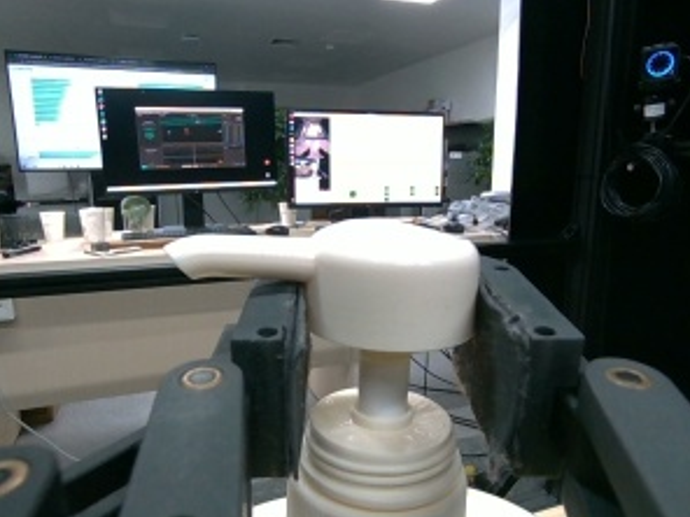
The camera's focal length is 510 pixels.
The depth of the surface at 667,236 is 1180 mm.
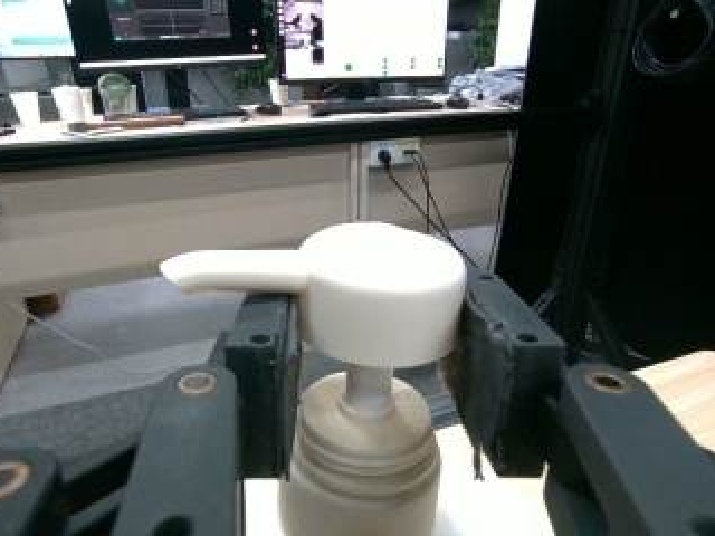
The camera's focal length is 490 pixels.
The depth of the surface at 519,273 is 1390 mm.
